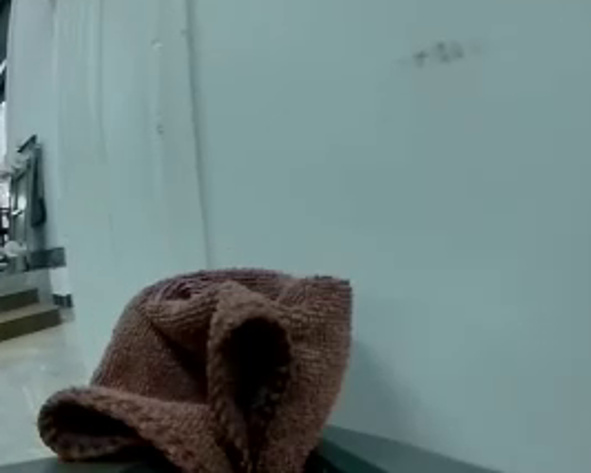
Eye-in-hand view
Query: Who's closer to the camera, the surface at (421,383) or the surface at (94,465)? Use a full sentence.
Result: Depth-wise, of the surface at (421,383) and the surface at (94,465), the nearer is the surface at (94,465).
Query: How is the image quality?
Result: The image is somewhat soft and dim, with a cool bluish-green tint.
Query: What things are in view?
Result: A crumpled brown cloth on a dark surface, a pale wall, and some steps in the background.
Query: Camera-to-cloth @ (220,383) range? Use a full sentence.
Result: The range from the camera to the cloth @ (220,383) is 71 mm.
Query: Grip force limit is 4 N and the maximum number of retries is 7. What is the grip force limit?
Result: The grip force limit is 4 N.
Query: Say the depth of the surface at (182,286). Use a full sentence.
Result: The camera sees the surface at (182,286) at a depth of 109 mm.
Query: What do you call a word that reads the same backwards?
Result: A palindrome
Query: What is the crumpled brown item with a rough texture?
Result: Towel
